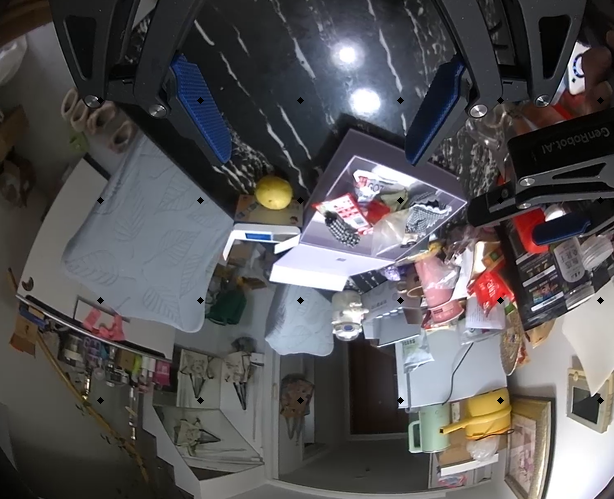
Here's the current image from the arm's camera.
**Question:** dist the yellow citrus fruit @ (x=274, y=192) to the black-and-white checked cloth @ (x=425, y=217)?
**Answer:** About 0.255 m

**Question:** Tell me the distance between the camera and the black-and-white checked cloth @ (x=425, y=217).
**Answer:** About 0.399 m

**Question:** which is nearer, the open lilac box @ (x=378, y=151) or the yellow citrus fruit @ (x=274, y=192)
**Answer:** The open lilac box

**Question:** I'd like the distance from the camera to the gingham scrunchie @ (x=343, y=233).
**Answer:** About 0.399 m

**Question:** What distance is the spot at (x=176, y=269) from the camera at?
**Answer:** About 0.620 m

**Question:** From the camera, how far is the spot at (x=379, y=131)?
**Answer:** About 0.317 m

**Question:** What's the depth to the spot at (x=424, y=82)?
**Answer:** About 0.241 m

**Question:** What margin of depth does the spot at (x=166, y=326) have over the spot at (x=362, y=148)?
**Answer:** About 1.225 m

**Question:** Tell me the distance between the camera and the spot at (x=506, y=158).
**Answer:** About 0.206 m

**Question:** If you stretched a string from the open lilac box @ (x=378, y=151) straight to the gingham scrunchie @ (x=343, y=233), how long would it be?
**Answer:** About 0.142 m

